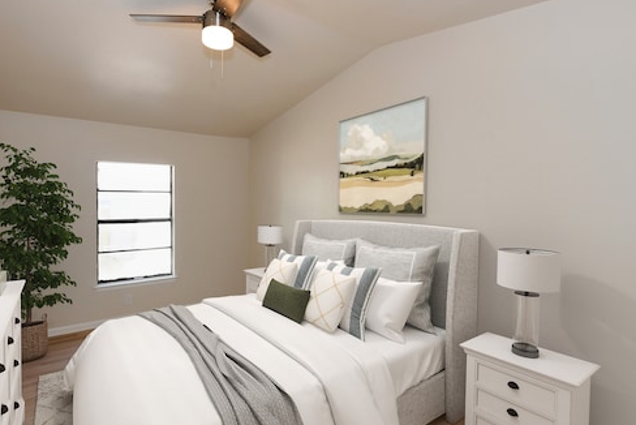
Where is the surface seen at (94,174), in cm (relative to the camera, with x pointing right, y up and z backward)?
(-254, 44, -398)

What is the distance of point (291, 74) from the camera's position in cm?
359

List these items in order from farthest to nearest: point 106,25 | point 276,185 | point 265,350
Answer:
point 276,185
point 106,25
point 265,350

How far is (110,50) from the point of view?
2.85 meters

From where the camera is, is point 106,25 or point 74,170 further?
point 74,170

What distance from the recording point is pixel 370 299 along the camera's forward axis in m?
2.45

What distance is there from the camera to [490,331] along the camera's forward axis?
8.44ft

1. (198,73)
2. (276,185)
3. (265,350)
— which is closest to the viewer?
(265,350)

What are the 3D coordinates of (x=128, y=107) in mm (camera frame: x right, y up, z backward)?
(-2031, 1123, -3768)

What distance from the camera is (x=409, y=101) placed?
3.03 meters

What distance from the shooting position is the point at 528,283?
196 centimetres

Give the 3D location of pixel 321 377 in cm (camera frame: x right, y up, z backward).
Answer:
(1, -79, -176)

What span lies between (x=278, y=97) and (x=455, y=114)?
2.01 meters

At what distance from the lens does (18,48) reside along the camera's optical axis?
105 inches

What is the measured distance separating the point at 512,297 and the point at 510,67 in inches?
59.5

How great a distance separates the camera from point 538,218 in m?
2.33

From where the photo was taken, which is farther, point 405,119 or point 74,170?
point 74,170

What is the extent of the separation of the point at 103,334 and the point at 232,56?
8.09 ft

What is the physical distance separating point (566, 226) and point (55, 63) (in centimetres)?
392

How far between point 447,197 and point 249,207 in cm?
309

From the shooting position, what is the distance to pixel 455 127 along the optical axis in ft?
9.02

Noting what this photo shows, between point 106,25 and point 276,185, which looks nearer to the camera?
point 106,25

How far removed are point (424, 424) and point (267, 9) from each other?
2984 mm
